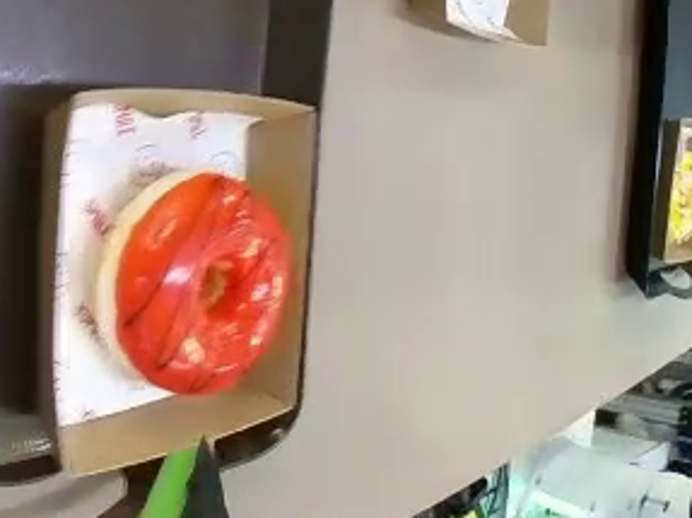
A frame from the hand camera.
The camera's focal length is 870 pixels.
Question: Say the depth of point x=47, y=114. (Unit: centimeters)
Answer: Approx. 32.3 cm.

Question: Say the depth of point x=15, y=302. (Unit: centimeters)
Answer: Approx. 32.5 cm.

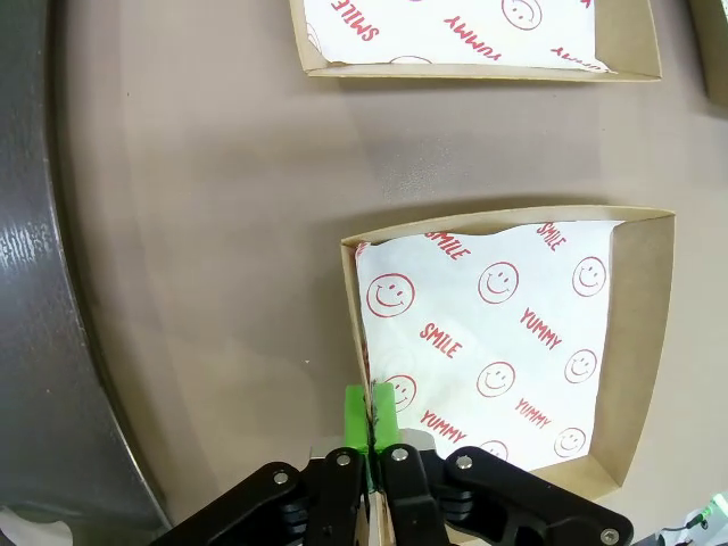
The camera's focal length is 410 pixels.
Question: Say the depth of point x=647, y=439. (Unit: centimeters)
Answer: Approx. 19.7 cm.

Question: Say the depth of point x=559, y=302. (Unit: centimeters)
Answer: Approx. 15.9 cm.

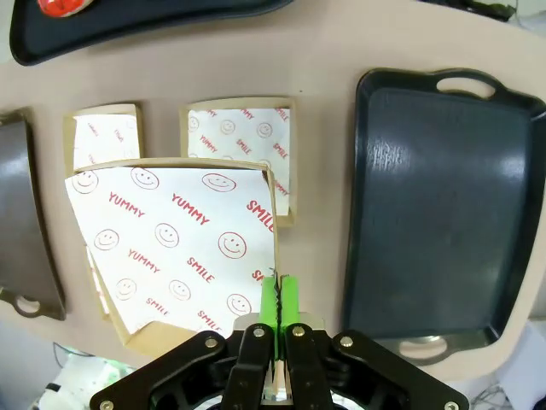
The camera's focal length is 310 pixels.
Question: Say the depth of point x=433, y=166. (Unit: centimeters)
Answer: Approx. 34.5 cm.

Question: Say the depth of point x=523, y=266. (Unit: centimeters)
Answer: Approx. 34.9 cm.

